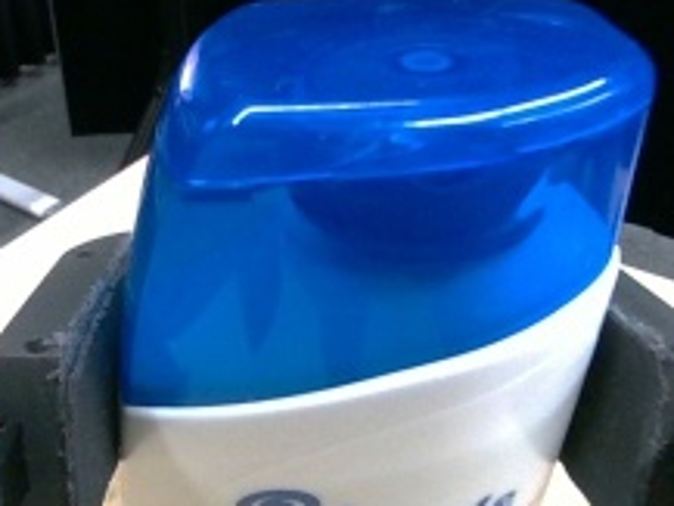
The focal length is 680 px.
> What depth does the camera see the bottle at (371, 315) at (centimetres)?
6.5 cm
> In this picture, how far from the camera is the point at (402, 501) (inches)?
2.9 in
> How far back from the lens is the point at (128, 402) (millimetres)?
77 mm
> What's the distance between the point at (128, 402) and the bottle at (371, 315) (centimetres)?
3.2 cm
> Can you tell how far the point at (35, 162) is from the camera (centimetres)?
175.6 cm
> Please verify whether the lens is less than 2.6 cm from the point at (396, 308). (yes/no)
no
